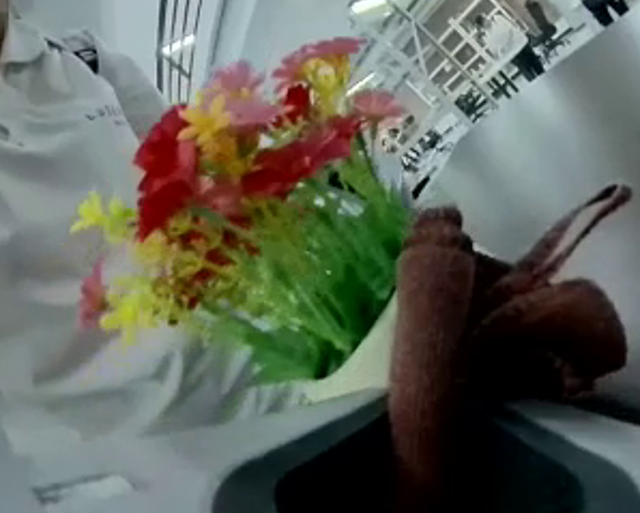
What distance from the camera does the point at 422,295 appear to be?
0.080 m

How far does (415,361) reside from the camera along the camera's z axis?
82mm

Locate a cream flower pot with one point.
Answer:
(370,346)

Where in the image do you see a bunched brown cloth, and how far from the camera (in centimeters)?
(458,323), 7.7 centimeters

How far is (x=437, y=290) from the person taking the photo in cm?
7.8

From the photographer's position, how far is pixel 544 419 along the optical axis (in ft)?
0.225
